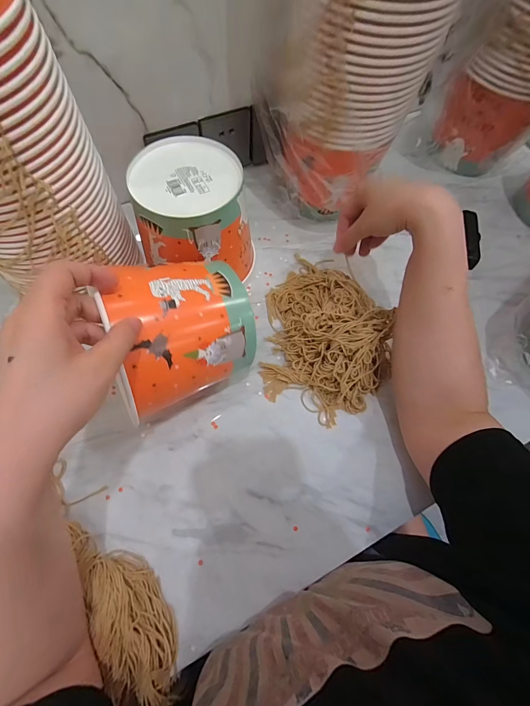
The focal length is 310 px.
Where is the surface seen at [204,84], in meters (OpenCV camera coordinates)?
(-0.084, -0.368, 0.432)

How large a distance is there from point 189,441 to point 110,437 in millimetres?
97

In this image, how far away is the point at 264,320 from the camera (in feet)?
1.469

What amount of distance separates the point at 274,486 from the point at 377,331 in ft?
0.730

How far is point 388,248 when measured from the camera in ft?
1.640

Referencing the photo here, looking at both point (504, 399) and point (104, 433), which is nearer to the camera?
point (104, 433)

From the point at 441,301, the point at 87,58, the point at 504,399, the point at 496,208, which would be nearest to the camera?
the point at 441,301

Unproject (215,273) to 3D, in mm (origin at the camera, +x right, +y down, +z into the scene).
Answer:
(-50, -80, 314)

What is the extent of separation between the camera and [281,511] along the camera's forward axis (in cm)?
35.4

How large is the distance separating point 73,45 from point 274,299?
0.360 metres

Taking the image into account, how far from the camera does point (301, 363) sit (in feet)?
1.337

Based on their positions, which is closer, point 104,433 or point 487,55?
point 104,433

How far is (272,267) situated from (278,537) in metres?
0.364

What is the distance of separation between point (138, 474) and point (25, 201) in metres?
0.293

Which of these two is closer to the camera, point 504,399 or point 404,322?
point 404,322

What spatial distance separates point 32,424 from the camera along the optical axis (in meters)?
0.166

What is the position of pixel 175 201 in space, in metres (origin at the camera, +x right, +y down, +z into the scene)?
(-0.101, -0.170, 0.350)

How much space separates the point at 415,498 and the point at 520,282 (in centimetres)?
38.5

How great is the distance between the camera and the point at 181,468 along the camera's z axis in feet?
1.182

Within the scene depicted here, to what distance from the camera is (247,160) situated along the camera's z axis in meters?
0.559

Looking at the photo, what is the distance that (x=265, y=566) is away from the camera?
0.331 m

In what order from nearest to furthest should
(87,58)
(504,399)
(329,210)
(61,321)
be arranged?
1. (61,321)
2. (87,58)
3. (504,399)
4. (329,210)

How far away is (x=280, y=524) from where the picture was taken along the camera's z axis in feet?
1.143
